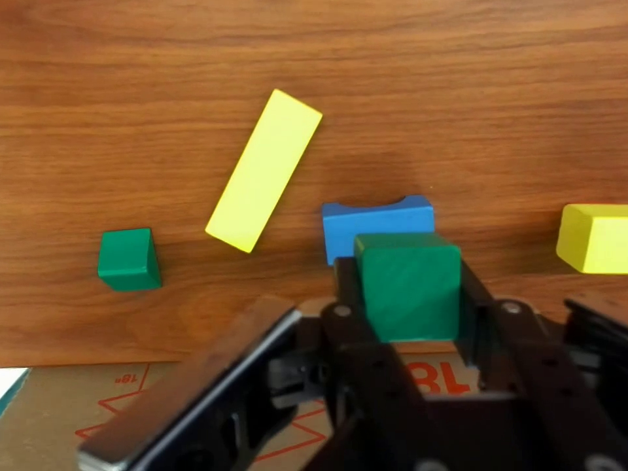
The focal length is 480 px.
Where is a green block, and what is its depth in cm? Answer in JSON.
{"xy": [409, 262], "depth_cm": 14.9}
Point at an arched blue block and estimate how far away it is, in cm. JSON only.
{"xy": [405, 216], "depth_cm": 25.3}
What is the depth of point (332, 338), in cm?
11.2
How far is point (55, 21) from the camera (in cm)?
25.6
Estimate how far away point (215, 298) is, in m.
0.31
